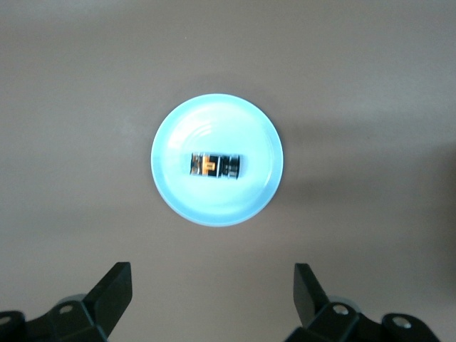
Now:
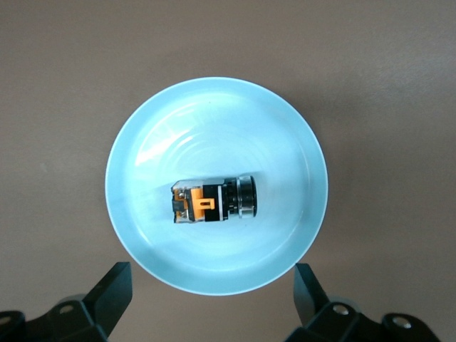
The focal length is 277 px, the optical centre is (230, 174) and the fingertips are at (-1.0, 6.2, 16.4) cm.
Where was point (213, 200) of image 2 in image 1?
[214, 164]
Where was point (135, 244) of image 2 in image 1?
[163, 186]
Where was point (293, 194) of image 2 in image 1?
[262, 172]
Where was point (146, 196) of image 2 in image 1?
[174, 158]
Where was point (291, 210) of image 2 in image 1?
[259, 181]
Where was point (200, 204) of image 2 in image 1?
[206, 165]
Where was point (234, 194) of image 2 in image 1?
[227, 164]
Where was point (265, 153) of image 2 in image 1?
[249, 144]
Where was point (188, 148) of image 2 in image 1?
[204, 133]
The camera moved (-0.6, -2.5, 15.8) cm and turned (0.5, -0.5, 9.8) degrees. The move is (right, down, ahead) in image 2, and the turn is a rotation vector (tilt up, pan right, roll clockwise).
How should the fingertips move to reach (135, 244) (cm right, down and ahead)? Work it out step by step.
Match in image 1: (163, 186)
Lens distortion: small
With the camera's turn undone = (163, 186) rotated by (-0.5, 0.5, -9.8) degrees = (169, 199)
Parallax in y = 199 - 244 = -45 px
Pixels from centre = 199 - 174 = 25 px
Depth = (focal length * move down - pixels from centre * move ahead) / parallax = (277 * (-2.5) - 25 * 15.8) / (-45) = (-692.5 - 395) / (-45) = -1087.5 / (-45) = 24.2 cm
Right of the camera = (x - centre x) * depth / focal length = (135 - 230) * 24.2 / 277 = -8.3 cm
Down from the camera = (y - centre y) * depth / focal length = (244 - 174) * 24.2 / 277 = 6.1 cm
Offset = (right, down, depth) - fingertips = (-8.3, 6.1, 24.2) - (-1.0, 6.2, 16.4) = (-7.3, -0.1, 7.8) cm
Would closing now pinch that exact spot? no
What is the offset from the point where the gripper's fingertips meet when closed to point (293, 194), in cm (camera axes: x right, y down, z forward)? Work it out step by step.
Match in image 1: (262, 172)
Lens distortion: small
With the camera's turn undone = (262, 172) rotated by (-0.5, 0.5, -9.8) degrees = (264, 169)
Parallax in x = 264 - 293 = -29 px
Pixels from centre = 264 - 230 = 34 px
Depth = (focal length * move right - pixels from centre * move ahead) / parallax = (277 * (-0.6) - 34 * 15.8) / (-29) = (-166.2 - 537.2) / (-29) = -703.4 / (-29) = 24.3 cm
Right of the camera = (x - centre x) * depth / focal length = (293 - 230) * 24.3 / 277 = 5.5 cm
Down from the camera = (y - centre y) * depth / focal length = (194 - 174) * 24.3 / 277 = 1.8 cm
Offset = (right, down, depth) - fingertips = (5.5, 1.8, 24.3) - (-1.0, 6.2, 16.4) = (6.5, -4.4, 7.9) cm
Would closing now pinch that exact spot? no
